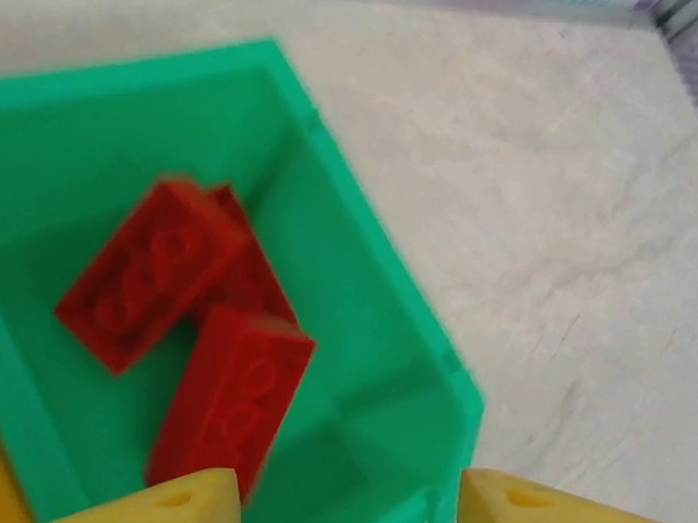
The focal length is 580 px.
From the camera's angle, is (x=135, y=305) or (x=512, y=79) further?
(x=512, y=79)

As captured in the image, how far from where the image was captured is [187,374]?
0.188 meters

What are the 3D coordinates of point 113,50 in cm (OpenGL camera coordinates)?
(-10.5, 9.4, -26.1)

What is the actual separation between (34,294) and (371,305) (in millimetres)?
121

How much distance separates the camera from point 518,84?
1.232 ft

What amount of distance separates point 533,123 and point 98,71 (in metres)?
0.277

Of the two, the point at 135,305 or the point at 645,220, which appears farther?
the point at 645,220

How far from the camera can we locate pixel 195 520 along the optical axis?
0.231 ft

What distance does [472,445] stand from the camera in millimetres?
185

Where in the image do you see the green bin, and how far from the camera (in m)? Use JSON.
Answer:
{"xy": [374, 310], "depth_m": 0.192}

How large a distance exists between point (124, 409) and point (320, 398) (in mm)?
75

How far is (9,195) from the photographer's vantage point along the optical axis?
0.183 meters

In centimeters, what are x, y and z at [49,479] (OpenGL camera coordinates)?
(-6.5, -4.7, -12.2)

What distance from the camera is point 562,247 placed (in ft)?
1.102

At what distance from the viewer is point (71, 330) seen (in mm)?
188

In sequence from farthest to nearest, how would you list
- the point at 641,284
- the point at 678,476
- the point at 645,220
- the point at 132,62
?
1. the point at 645,220
2. the point at 641,284
3. the point at 678,476
4. the point at 132,62

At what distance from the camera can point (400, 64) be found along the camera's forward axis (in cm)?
33.6

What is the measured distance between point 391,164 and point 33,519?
0.230 metres
